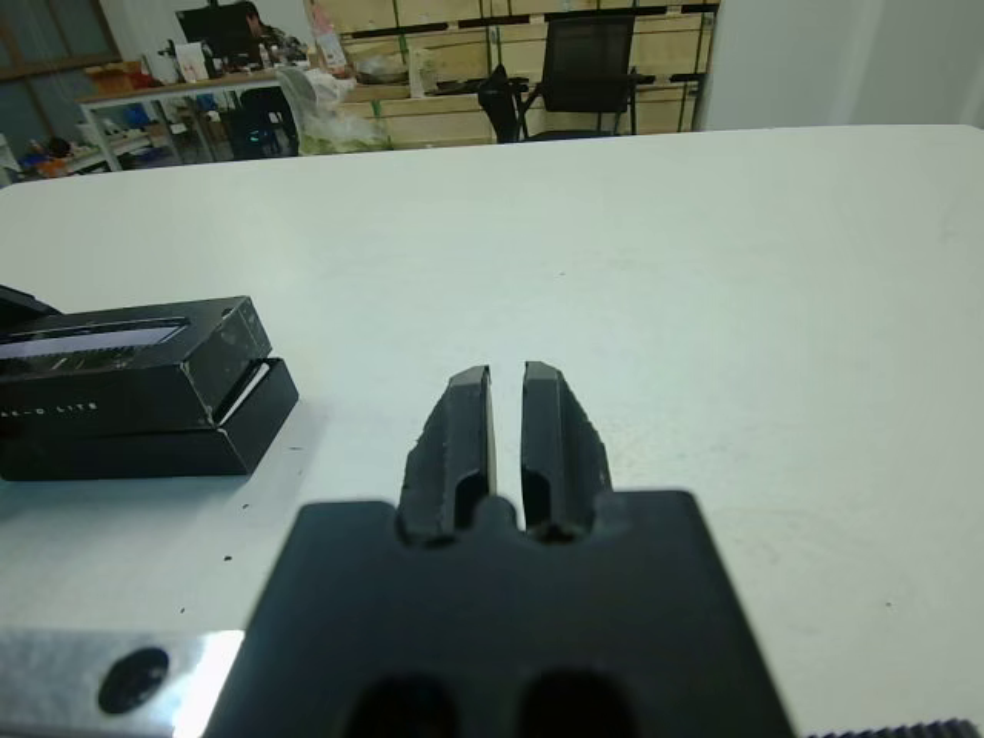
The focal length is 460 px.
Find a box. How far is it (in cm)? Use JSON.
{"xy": [151, 391], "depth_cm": 15.1}
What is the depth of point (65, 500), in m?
0.17
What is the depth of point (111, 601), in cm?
13.3
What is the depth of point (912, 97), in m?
1.56
